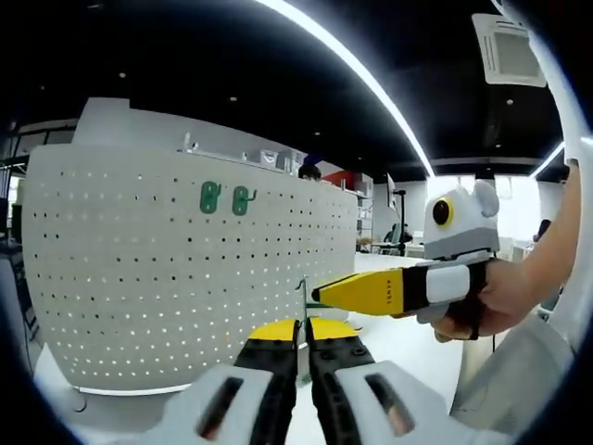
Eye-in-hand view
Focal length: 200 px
Check whether the distance from the camera to the spot at (145,299) exceeds 0.4m. True or false? -> False
how far away is the spot at (384,264) from the camera in this shot
Answer in m. Round it. Just the number. -> 1.4
Distance of the spot at (433,189) from the lens? Answer in m. Round it. Just the number. -> 4.6
